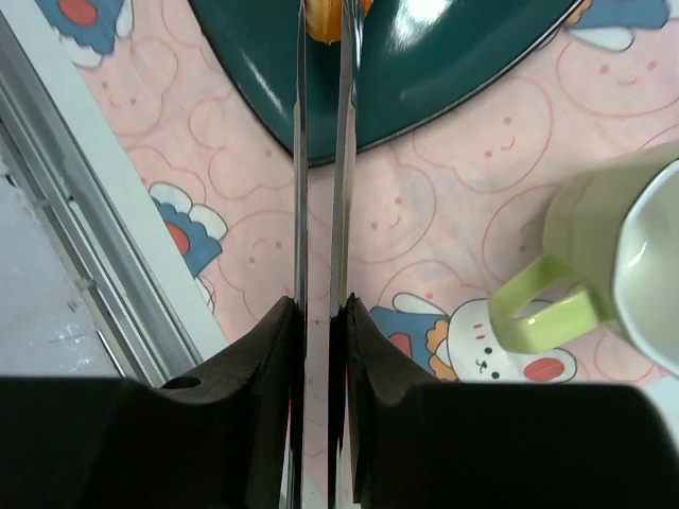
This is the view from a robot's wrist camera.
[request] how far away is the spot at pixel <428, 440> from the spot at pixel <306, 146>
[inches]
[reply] roughly 8.4 inches
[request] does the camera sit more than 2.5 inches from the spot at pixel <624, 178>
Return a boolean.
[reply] true
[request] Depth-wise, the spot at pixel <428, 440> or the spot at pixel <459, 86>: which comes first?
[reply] the spot at pixel <428, 440>
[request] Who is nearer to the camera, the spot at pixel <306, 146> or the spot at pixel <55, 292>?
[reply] the spot at pixel <306, 146>
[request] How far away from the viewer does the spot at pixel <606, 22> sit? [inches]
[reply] roughly 8.5 inches
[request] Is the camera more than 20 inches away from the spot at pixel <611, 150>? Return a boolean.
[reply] false
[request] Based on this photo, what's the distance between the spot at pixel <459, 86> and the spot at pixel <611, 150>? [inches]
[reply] roughly 3.6 inches
